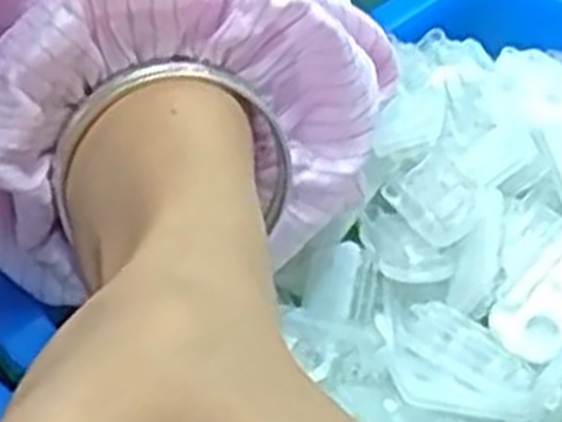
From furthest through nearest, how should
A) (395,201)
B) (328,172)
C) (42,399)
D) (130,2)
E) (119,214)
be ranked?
(395,201) > (328,172) > (130,2) > (119,214) > (42,399)

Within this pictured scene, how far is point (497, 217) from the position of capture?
305 millimetres

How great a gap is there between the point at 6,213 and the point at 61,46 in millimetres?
44

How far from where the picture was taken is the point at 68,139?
0.268m

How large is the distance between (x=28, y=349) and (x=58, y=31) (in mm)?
83

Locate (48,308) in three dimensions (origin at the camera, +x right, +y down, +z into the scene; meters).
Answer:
(-0.061, 0.025, 0.284)

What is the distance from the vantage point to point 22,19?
291mm

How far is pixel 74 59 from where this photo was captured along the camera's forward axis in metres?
0.258

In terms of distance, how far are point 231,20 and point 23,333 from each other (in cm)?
9.6

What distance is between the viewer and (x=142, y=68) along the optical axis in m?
0.267

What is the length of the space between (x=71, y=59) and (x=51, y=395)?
126mm

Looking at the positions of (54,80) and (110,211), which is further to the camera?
(54,80)

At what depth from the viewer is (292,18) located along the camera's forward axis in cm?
27.1

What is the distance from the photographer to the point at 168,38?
0.861 feet

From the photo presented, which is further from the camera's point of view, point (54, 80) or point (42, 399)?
point (54, 80)

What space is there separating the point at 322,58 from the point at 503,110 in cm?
7.6

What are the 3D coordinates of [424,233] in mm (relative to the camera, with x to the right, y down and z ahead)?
(40, 6, 313)

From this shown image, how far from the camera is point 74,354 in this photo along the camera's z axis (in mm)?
157

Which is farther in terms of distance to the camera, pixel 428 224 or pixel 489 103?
pixel 489 103

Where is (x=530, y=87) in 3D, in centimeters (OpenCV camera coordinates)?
(7.4, -3.6, 33.5)

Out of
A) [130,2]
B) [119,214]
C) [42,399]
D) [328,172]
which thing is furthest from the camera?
[328,172]

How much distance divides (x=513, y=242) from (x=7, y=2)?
0.500ft

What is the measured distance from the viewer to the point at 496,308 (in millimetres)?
286
